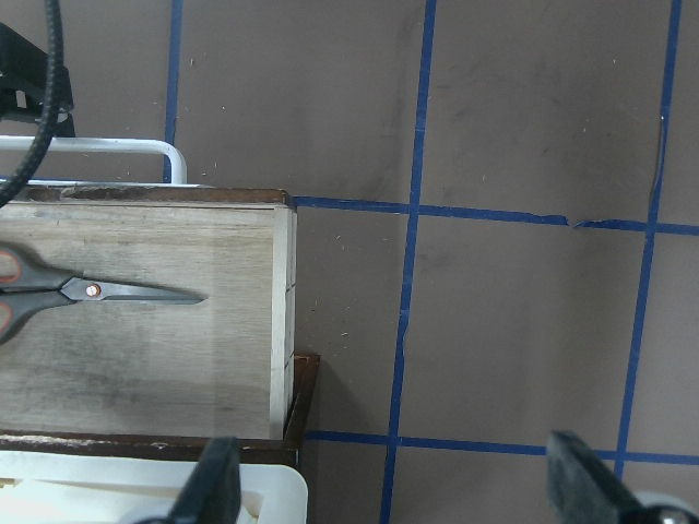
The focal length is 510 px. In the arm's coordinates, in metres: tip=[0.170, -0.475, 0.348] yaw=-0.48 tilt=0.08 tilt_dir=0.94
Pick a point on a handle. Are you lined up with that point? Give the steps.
Handle: at (18, 306)
Where the gripper would land: (363, 312)
Gap right in the image: about -0.233 m
Gap up in the image: about 0.032 m
Image right, in the arm's axes = (cos(yaw), sin(yaw)) = (cos(-0.48), sin(-0.48)) = (0.887, -0.462)
Image up, in the arm's axes = (-sin(yaw), cos(yaw)) = (0.462, 0.887)
Move = gap right * image right + gap up * image up = -0.233 * (0.887, -0.462) + 0.032 * (0.462, 0.887) = (-0.192, 0.136) m
New position = tip + move = (0.170, -0.475) + (-0.192, 0.136) = (-0.022, -0.339) m
Length of the move = sqrt((-0.192)^2 + 0.136^2) = 0.235 m
Lined up (within 0.02 m)? 0.235 >= 0.02, so no
